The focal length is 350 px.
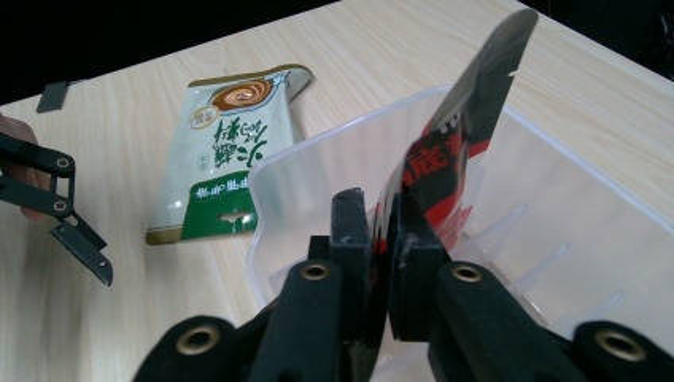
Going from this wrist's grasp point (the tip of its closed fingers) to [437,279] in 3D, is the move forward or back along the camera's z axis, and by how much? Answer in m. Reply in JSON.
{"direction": "back", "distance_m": 0.042}

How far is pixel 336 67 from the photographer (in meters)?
0.347

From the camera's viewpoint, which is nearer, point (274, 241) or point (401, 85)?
point (274, 241)

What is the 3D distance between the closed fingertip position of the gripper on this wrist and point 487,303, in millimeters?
55

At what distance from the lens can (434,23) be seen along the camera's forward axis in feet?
1.267

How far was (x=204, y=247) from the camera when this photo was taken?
23.6 centimetres

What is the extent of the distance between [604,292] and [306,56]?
32.0 centimetres

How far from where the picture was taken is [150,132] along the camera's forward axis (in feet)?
1.015

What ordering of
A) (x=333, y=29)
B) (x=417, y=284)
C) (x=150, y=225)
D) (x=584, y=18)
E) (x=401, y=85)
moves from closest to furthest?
(x=417, y=284)
(x=150, y=225)
(x=401, y=85)
(x=333, y=29)
(x=584, y=18)

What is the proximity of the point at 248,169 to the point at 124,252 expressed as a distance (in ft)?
0.336

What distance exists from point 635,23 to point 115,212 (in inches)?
49.58

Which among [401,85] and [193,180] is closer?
[193,180]

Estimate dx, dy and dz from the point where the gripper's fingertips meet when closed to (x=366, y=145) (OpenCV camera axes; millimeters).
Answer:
(7, -33, 70)

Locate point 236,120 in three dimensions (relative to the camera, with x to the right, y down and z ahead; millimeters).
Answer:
(-85, -62, 295)

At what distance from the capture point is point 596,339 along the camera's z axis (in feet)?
0.180

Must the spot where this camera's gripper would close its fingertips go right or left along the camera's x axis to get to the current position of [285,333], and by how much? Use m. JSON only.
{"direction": "left", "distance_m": 0.017}

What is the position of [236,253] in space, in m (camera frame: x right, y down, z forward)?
(-0.067, 0.041, 0.231)

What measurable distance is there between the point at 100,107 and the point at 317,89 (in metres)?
0.214

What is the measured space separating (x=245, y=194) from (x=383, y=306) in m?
0.186

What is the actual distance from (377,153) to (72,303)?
0.702ft

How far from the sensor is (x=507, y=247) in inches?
7.87

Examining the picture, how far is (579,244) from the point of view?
15.7cm

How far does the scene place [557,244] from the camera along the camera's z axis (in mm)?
169

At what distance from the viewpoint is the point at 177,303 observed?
8.42 inches

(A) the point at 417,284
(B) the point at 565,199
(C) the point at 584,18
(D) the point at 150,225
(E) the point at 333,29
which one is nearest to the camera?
(A) the point at 417,284

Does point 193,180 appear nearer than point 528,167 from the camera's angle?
No

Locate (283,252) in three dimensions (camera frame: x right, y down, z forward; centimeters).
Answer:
(-2.8, 3.3, 18.8)
